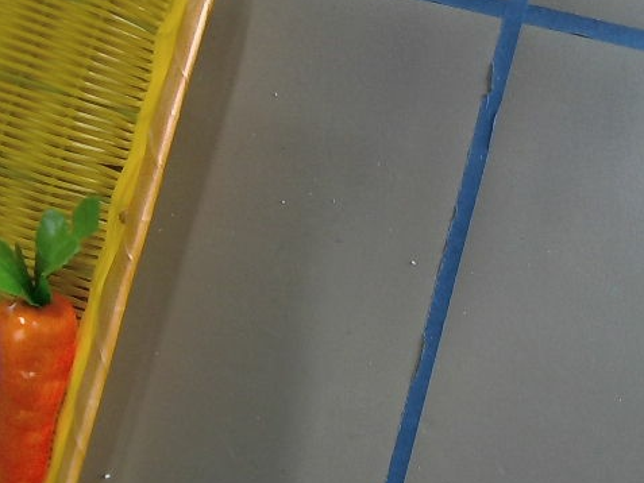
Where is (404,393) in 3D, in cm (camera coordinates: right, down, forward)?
(4.5, 8.4, 34.0)

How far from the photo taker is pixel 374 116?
1.086ft

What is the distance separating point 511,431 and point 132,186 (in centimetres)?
23.4

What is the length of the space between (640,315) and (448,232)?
4.43 inches

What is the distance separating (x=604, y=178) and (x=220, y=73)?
0.210 metres

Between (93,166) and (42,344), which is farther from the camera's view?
(93,166)

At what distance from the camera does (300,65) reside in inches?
13.09

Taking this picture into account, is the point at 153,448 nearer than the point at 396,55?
No

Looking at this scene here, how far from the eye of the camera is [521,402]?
334mm

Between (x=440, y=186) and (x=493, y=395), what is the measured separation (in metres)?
0.118

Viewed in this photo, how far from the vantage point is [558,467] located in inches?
13.15

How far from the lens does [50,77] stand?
339 mm

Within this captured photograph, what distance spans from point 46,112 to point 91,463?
0.639ft

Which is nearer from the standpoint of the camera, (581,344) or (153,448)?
(581,344)

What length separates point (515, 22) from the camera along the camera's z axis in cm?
32.0

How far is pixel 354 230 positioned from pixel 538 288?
0.104m

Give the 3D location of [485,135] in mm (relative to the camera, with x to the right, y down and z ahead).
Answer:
(86, -56, 326)

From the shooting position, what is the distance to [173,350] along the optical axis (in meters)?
0.351

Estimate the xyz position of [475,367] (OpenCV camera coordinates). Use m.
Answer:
(0.084, 0.069, 0.335)

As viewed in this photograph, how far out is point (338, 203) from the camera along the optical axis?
33.6 centimetres

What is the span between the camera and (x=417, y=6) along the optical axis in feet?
1.066
